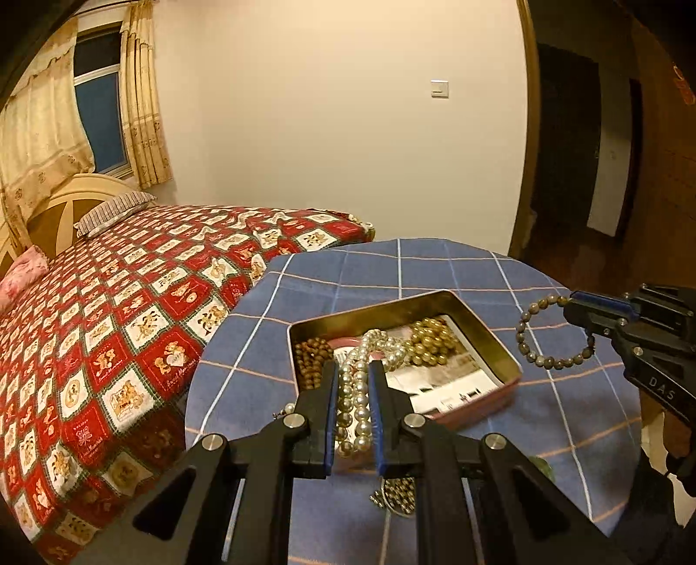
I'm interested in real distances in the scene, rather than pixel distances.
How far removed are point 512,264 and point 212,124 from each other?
2451mm

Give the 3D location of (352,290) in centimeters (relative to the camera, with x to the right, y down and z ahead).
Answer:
(0.3, -1.3, 40.3)

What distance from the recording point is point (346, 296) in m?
0.39

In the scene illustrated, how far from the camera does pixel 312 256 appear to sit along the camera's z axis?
45.9 centimetres

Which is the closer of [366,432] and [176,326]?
[366,432]

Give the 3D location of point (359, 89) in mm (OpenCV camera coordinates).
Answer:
(49, -1160, 1143)

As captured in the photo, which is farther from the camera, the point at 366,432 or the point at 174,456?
the point at 174,456

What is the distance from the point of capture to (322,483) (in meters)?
0.18

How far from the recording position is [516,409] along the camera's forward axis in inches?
8.68

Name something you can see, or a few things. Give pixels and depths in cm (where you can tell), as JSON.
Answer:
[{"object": "red quilted bed", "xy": [131, 304], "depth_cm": 39.1}, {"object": "blue plaid cloth", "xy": [435, 270], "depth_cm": 43.9}, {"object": "pink tin", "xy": [500, 348], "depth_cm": 23.5}, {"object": "pearl necklace", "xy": [357, 391]}]

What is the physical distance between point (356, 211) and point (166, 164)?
1.66 metres

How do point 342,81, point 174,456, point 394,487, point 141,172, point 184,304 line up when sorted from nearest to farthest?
point 394,487
point 174,456
point 184,304
point 342,81
point 141,172

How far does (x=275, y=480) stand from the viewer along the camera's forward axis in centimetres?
5.0

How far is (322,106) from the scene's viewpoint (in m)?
1.29

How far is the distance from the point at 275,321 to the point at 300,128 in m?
1.59

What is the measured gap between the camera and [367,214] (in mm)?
1610

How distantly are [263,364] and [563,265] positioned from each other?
2313mm

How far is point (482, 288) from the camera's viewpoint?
391 millimetres
